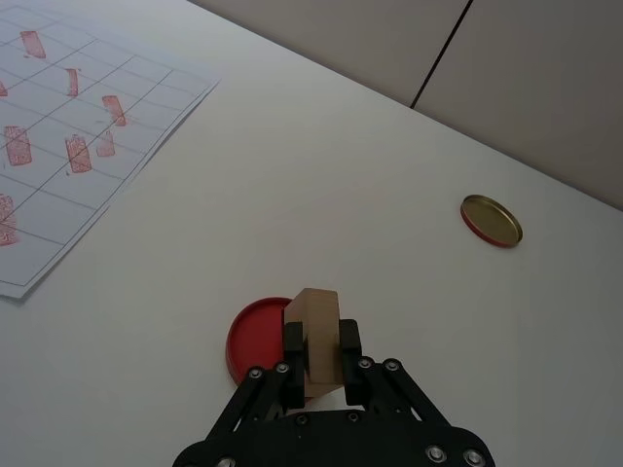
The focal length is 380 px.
I want the one farther from the camera, pixel column 124, row 231 or pixel column 594, row 282.
=> My answer is pixel column 594, row 282.
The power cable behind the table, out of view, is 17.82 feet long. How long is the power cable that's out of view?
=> The power cable is 17.82 feet long.
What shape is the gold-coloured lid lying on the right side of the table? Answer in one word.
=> Round
If you measured from the camera, would pixel column 439, row 341 or pixel column 162, row 329 be closer?
=> The closer one is pixel column 162, row 329.
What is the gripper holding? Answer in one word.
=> Block
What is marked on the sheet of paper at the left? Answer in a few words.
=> A grid with red stamped marks
Can you tell if the small light-brown wooden block stamp located at column 315, row 335 is closer to the camera than pixel column 403, row 33? Answer yes or no.
=> yes
